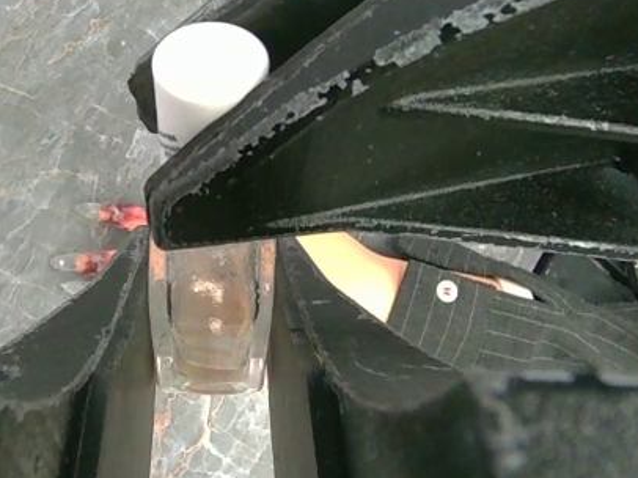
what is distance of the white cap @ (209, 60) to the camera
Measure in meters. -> Around 0.088 meters
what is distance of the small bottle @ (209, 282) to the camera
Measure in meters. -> Around 0.113 meters
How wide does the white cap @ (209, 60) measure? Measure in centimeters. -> Around 1.6 centimeters
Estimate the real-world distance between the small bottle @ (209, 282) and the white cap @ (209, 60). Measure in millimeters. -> Around 41 millimeters
